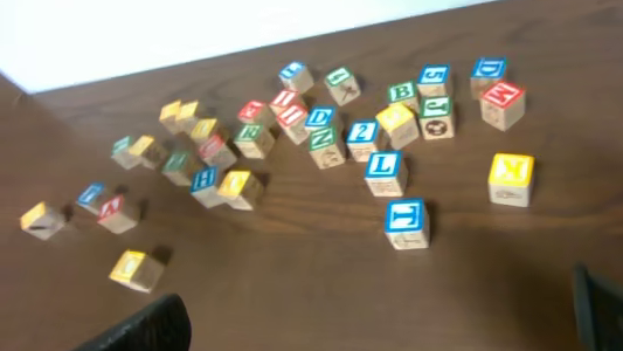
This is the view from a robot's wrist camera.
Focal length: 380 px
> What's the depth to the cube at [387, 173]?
Approximately 33.9 centimeters.
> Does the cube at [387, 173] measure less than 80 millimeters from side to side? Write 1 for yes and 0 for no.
1
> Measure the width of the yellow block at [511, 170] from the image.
Looks like 3.1 centimeters.
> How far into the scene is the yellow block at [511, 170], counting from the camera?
Around 30.1 centimeters.
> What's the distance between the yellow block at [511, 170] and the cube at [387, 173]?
approx 10.4 centimeters
